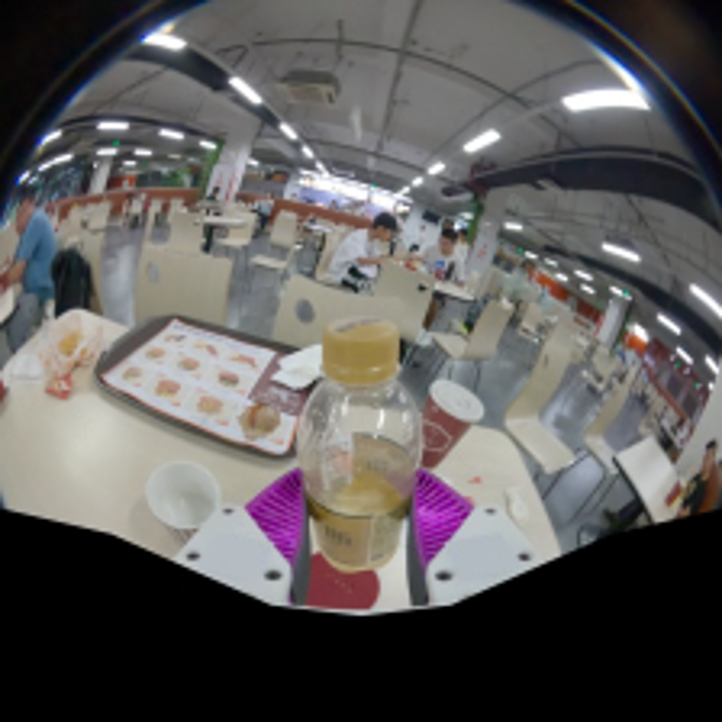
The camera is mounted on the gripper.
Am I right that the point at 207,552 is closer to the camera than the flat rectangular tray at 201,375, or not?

Yep

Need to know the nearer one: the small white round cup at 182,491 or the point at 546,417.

small white round cup at 182,491

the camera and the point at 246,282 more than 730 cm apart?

Nope

